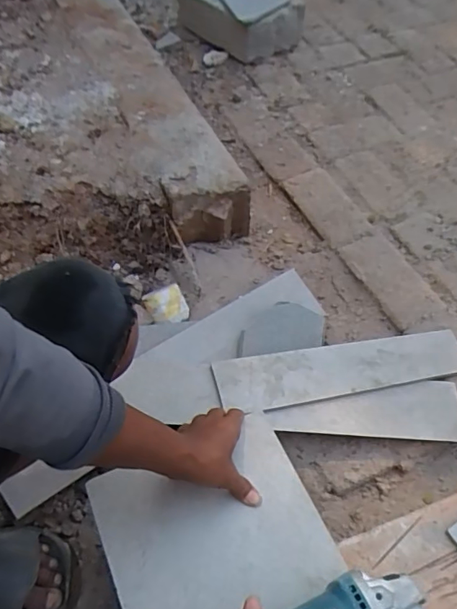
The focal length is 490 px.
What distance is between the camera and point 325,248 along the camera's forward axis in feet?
3.150

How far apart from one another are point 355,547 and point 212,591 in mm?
168

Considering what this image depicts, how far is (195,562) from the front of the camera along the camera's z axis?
0.522 m

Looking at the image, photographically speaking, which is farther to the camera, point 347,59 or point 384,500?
point 347,59

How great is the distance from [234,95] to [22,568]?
118.3 cm

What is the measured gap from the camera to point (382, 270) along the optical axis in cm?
90.9

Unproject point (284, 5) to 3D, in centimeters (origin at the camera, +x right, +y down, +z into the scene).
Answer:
(15.3, -79.9, 138.1)

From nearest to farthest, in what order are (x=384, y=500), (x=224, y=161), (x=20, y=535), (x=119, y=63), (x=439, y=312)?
(x=20, y=535) → (x=384, y=500) → (x=439, y=312) → (x=224, y=161) → (x=119, y=63)

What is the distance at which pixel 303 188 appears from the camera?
106.0 cm

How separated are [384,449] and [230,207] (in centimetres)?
49.6

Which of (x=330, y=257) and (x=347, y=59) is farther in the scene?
(x=347, y=59)

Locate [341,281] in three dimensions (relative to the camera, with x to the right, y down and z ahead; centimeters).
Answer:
(21.1, -4.1, 91.2)

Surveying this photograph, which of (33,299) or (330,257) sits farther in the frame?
(330,257)

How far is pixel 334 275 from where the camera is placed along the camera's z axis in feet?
3.034

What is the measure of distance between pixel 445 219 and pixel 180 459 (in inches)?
30.23

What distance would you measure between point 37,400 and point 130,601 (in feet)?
0.900

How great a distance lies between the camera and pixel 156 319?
0.796 meters

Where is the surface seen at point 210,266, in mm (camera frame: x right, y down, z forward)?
(-32, -69, 923)

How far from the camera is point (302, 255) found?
38.11 inches

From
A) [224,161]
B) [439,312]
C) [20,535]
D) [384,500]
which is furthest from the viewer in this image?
[224,161]

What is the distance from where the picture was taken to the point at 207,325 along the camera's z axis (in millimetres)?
801

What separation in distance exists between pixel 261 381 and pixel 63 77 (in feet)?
2.713

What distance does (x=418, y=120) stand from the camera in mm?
1221
